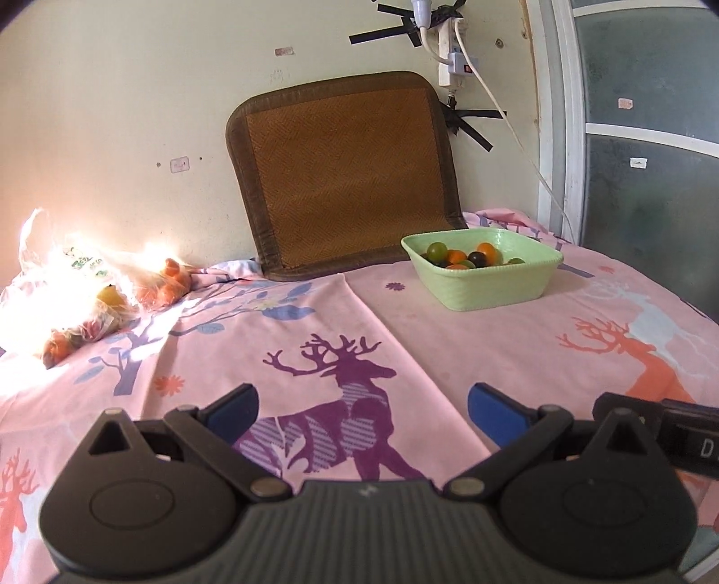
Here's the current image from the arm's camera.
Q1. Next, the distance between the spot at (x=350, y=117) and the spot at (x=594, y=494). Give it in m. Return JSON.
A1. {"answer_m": 0.579}

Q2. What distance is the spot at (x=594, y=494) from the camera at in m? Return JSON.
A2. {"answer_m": 0.048}

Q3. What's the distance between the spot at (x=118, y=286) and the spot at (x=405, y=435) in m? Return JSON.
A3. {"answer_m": 0.436}

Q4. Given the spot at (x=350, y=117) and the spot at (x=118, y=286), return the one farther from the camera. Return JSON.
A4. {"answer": "spot at (x=350, y=117)"}

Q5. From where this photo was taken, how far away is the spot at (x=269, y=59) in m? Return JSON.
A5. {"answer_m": 0.426}

